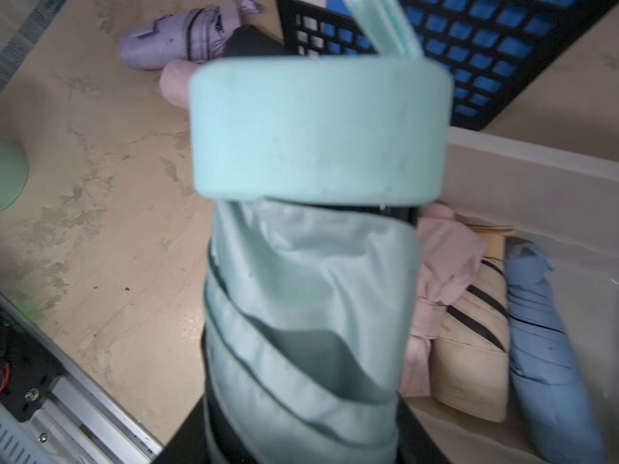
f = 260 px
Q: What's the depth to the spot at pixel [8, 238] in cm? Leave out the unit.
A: 35.7
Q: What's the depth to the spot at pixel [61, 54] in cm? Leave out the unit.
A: 39.8
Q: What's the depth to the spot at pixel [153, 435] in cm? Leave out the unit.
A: 30.5
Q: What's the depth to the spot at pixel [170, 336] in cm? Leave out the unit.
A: 31.9
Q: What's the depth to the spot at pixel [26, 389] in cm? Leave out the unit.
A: 31.2
